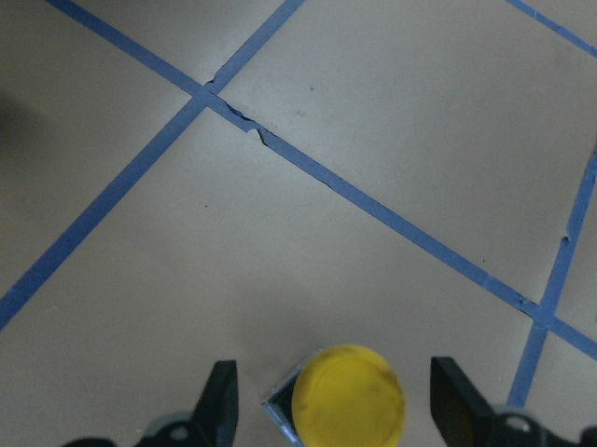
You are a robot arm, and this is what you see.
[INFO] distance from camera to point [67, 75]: 0.25 meters
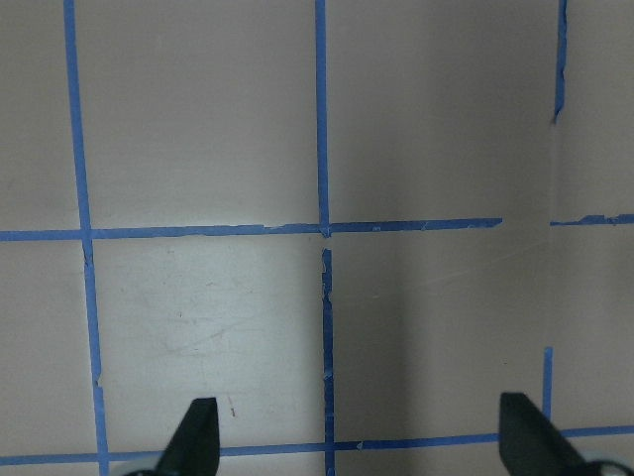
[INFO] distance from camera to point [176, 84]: 0.44 meters
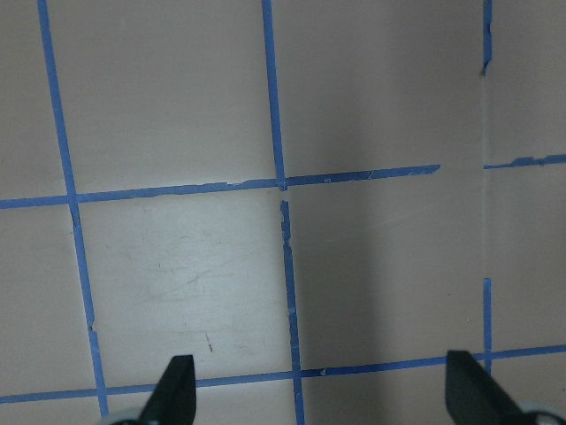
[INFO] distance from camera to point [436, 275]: 0.50 meters
